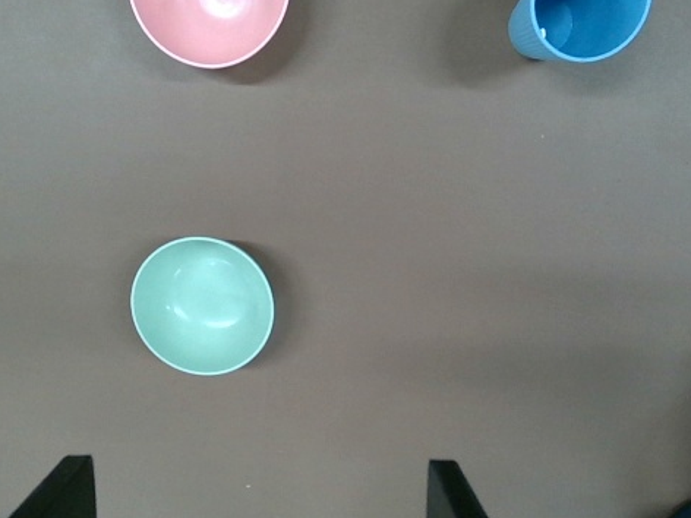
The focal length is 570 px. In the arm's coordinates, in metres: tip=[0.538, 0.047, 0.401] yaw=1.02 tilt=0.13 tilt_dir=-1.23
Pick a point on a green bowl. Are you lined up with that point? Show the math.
Green bowl: pixel (201, 293)
Spot straight below the gripper: (321, 239)
Gap right in the picture ~ -0.122 m
Gap up in the picture ~ -0.056 m
Picture right, in the arm's axes = (cos(yaw), sin(yaw)) = (cos(1.02), sin(1.02)) = (0.523, 0.852)
Picture up, in the arm's axes = (-sin(yaw), cos(yaw)) = (-0.852, 0.523)
Move = gap right * picture right + gap up * picture up = -0.122 * (0.523, 0.852) + (-0.056) * (-0.852, 0.523) = (-0.016, -0.133) m
Goal = tip + move = (0.538, 0.047) + (-0.016, -0.133) = (0.522, -0.086) m
Length of the move = sqrt((-0.016)**2 + (-0.133)**2) = 0.134 m
Lined up (within 0.02 m)? 0.134 >= 0.02, so no
